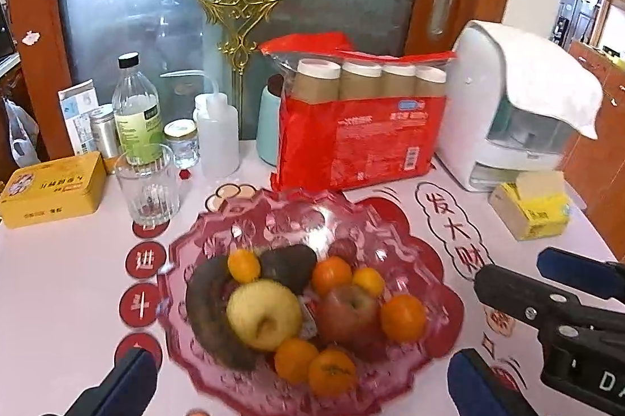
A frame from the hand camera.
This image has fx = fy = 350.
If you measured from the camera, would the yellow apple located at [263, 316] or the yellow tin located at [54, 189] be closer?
The yellow apple.
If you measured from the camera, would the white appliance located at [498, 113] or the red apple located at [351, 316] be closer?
The red apple.
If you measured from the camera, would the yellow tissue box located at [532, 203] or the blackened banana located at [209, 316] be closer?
The blackened banana.
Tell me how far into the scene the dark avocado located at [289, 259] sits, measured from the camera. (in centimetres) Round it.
About 36 centimetres.
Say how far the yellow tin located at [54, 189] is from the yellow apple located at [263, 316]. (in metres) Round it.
About 0.38 metres.
